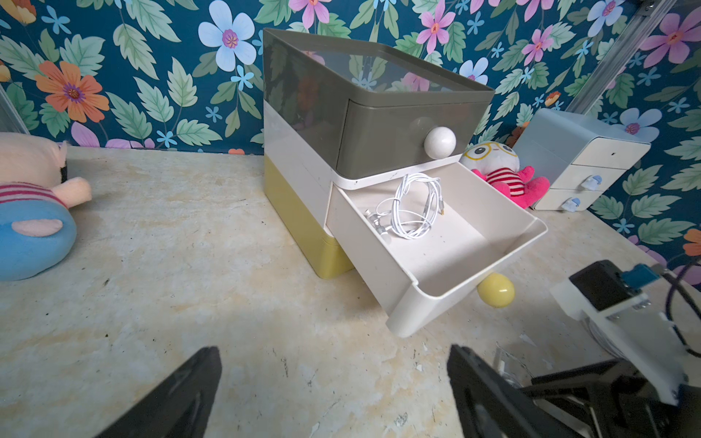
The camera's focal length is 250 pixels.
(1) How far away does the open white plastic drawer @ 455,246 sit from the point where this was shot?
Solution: 273 millimetres.
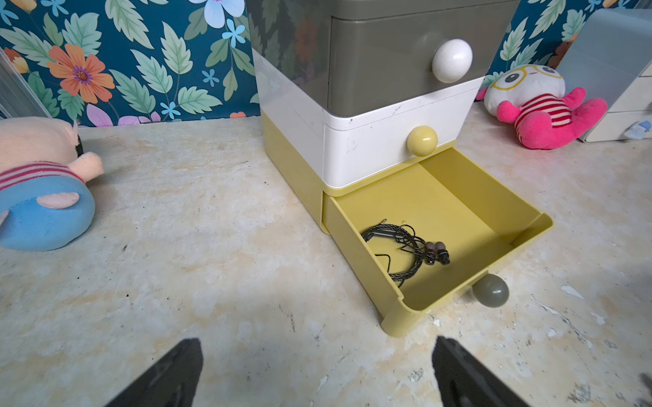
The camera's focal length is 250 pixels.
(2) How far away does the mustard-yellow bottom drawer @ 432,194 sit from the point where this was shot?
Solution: 354 millimetres.
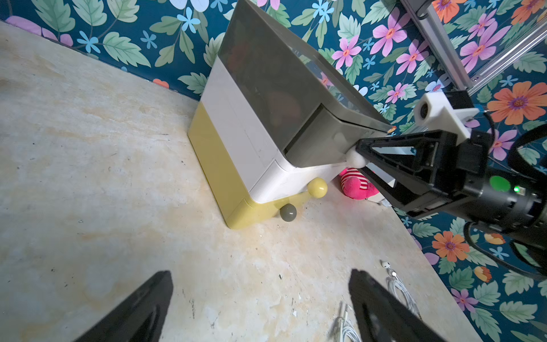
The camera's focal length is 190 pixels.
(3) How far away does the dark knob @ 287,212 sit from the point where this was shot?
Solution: 310 millimetres.
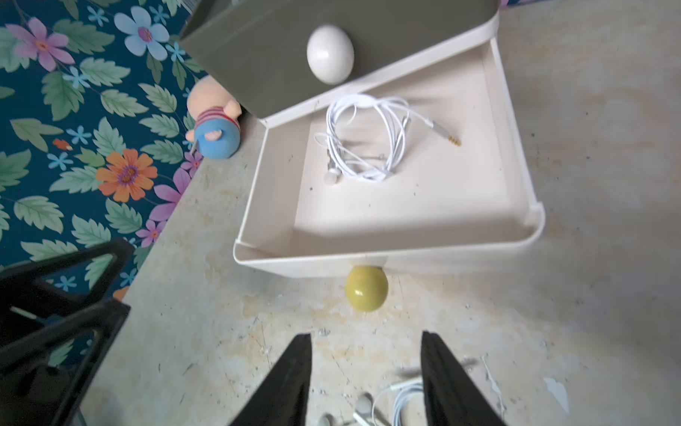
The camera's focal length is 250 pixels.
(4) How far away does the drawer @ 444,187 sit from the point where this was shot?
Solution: 181 millimetres.
